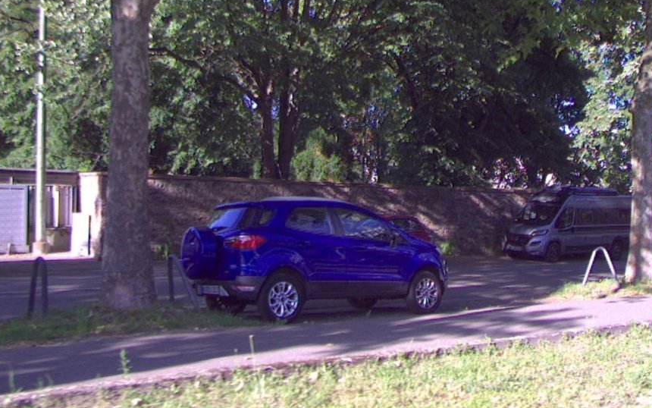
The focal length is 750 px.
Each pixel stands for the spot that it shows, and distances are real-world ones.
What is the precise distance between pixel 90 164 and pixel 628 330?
19760 mm

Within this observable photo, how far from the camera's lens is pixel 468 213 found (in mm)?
27878

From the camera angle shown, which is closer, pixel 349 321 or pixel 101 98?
pixel 349 321

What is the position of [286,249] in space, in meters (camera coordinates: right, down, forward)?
(-0.51, 0.57, 9.87)

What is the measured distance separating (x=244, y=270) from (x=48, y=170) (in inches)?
541

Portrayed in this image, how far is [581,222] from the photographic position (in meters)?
27.4

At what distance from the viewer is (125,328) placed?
7.96m

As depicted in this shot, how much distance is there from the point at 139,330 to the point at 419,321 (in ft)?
10.5

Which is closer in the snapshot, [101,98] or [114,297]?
[114,297]

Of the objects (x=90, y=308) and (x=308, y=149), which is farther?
(x=308, y=149)

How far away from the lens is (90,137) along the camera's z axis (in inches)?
977

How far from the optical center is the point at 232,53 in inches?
774

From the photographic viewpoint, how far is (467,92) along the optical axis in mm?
26391

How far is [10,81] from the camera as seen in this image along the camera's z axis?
1346 inches

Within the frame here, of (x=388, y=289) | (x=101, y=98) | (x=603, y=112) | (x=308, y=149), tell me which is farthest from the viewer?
(x=603, y=112)

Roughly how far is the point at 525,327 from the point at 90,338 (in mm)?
4742

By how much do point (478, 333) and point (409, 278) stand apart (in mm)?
3121

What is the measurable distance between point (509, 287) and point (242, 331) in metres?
8.62

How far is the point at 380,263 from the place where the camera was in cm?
1072

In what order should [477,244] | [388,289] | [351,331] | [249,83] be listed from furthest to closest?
[477,244], [249,83], [388,289], [351,331]

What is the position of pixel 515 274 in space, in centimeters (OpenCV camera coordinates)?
(467, 166, 1835)

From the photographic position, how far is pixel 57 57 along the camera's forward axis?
732 inches

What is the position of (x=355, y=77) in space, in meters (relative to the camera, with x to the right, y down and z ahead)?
(1.50, -6.00, 37.15)
